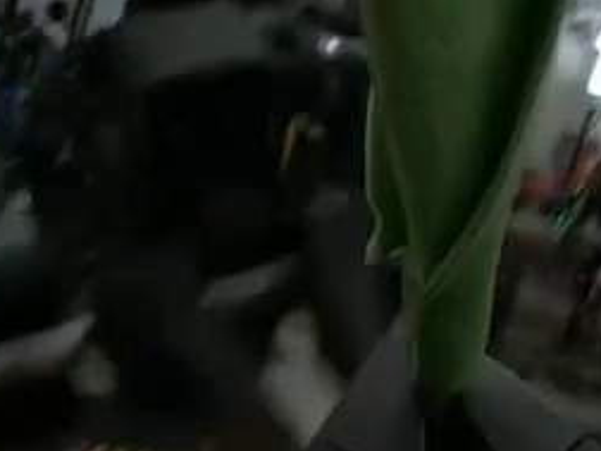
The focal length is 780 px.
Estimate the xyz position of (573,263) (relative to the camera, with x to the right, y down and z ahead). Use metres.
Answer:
(1.769, 0.247, 4.887)

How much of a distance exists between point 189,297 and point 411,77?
0.510 feet

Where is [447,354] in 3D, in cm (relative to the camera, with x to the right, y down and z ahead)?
(1.7, 1.5, 8.7)

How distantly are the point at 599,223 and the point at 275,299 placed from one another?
491.4cm

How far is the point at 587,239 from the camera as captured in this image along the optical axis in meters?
4.806

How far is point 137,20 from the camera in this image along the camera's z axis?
0.787ft

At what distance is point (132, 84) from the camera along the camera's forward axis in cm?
23.0

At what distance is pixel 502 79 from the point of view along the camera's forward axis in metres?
0.079

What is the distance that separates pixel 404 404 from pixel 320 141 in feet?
0.596

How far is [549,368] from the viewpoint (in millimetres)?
4675

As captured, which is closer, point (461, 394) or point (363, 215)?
point (461, 394)

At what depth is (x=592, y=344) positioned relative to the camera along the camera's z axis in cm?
485.0

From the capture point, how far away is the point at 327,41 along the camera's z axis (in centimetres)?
25.8

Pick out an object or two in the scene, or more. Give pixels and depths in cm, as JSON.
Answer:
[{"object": "leaf", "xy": [456, 22], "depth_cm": 7.7}]

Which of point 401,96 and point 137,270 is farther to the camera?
point 137,270

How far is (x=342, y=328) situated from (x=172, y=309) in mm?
48

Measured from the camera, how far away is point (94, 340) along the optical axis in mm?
227

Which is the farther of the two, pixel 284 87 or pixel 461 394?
pixel 284 87
